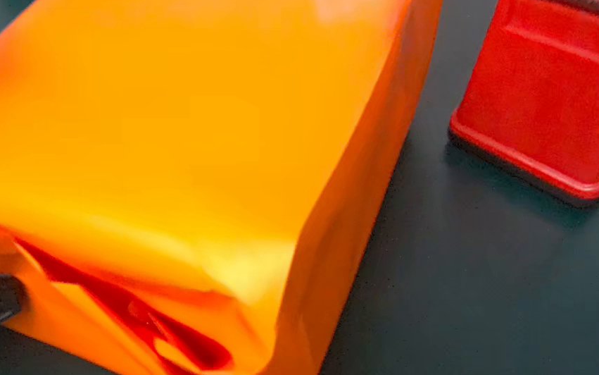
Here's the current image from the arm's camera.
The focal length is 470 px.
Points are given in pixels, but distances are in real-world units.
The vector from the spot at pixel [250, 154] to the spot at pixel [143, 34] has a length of 6.6 cm.
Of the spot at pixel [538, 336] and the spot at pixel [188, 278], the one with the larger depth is the spot at pixel [538, 336].
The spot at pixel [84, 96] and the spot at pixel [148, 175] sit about 4.0 cm from each other.
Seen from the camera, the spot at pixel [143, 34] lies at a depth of 15.3 cm.
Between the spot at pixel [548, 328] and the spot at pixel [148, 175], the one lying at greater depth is the spot at pixel [548, 328].
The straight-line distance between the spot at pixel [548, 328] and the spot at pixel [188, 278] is 12.3 cm.
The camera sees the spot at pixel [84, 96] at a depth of 13.4 cm.
